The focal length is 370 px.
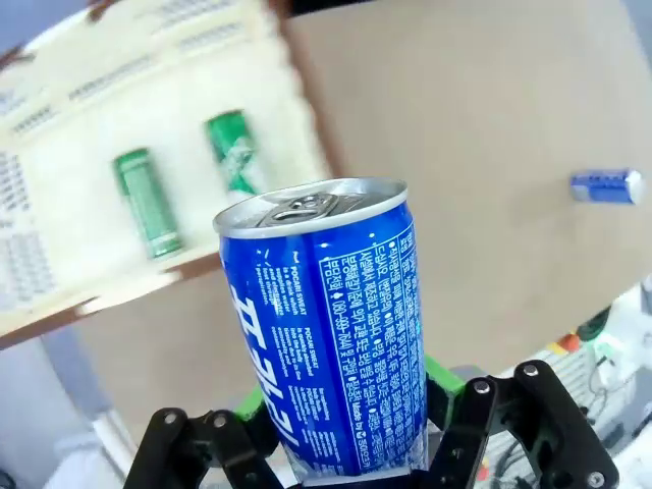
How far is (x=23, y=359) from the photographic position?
0.95 metres

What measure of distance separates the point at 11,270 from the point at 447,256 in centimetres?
55.8

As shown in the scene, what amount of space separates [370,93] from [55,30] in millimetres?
376

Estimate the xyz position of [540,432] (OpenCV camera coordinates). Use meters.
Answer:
(0.064, 0.054, 0.088)

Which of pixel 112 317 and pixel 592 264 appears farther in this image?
pixel 592 264

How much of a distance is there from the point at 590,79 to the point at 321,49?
49.2 centimetres

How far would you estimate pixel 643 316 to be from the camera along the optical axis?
62.4 centimetres

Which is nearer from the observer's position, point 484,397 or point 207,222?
point 484,397

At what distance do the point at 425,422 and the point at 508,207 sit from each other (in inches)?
18.58

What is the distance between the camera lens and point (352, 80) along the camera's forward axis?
44.7 centimetres

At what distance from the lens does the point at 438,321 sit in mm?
506

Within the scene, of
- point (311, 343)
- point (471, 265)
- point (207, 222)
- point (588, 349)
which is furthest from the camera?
point (588, 349)

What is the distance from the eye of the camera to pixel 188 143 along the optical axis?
42.6 cm

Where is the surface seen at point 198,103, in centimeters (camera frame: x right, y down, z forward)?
(-16.0, -18.6, 42.0)

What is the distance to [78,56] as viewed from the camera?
0.886ft

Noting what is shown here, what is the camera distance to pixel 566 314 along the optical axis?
0.54m

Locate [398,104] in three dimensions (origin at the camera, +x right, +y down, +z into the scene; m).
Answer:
(0.097, -0.195, 0.459)

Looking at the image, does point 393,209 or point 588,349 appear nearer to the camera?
point 393,209

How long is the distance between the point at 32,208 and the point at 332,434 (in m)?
0.50

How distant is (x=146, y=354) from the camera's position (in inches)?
17.87

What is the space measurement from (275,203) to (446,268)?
438 millimetres

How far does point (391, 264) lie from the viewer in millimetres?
88

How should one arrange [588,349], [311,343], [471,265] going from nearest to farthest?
[311,343]
[471,265]
[588,349]
